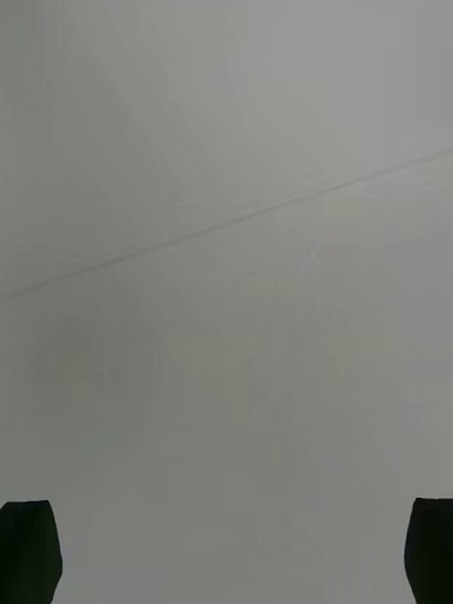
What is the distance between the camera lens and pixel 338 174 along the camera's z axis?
1.126 ft

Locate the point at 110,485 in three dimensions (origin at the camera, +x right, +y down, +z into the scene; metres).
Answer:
(-0.069, 0.109, 0.287)

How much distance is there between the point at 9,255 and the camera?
1.148 ft

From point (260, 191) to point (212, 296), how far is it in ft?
0.29

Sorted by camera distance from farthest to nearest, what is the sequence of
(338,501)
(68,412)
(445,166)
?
(445,166), (68,412), (338,501)

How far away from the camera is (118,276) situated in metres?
0.33

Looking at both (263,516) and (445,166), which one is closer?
(263,516)

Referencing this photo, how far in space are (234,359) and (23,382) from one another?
0.463 ft

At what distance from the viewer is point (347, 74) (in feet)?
1.23

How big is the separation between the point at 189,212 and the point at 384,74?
195 millimetres

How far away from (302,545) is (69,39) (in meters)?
0.45

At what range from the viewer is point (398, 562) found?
0.844ft

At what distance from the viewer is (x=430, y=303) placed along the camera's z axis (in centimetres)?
30.4

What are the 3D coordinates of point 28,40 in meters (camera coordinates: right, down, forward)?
(-0.186, -0.246, 0.430)

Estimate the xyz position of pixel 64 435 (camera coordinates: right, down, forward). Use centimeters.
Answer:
(-10.2, 8.4, 30.0)

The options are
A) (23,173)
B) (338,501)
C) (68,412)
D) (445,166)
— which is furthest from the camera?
(23,173)

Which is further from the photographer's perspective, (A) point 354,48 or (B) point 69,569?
(A) point 354,48

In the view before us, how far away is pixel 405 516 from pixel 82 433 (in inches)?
7.63

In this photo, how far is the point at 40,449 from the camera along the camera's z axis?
298 mm

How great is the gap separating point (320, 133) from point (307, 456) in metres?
0.23

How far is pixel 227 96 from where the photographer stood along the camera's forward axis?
0.38m

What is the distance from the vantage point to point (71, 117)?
390mm

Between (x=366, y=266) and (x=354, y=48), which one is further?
(x=354, y=48)
